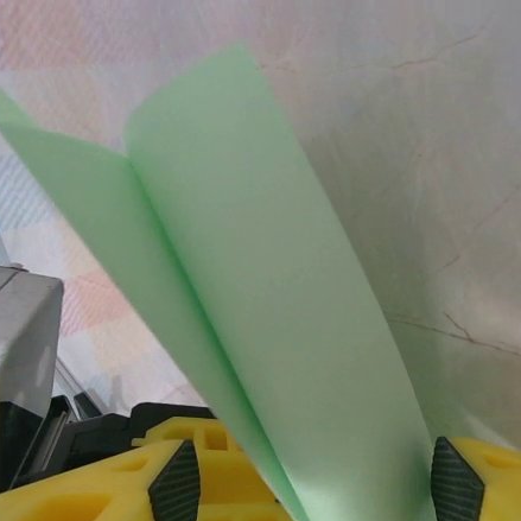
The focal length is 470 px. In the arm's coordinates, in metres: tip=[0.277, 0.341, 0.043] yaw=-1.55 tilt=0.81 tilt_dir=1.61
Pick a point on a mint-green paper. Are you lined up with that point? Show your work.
Mint-green paper: pixel (226, 210)
Going straight down, the gripper lands at: (314, 462)
Gap right in the picture ~ -0.015 m
Gap up in the picture ~ 0.049 m
Picture right, in the arm's axes = (cos(yaw), sin(yaw)) = (cos(-1.55), sin(-1.55)) = (0.021, -1.000)
Picture up, in the arm's axes = (-sin(yaw), cos(yaw)) = (1.000, 0.021)
Move = gap right * picture right + gap up * picture up = -0.015 * (0.021, -1.000) + 0.049 * (1.000, 0.021) = (0.049, 0.016) m
Goal = tip + move = (0.277, 0.341) + (0.049, 0.016) = (0.326, 0.357) m
Length of the move = sqrt(0.049**2 + 0.016**2) = 0.052 m
Lined up (within 0.02 m)? 0.052 >= 0.02, so no
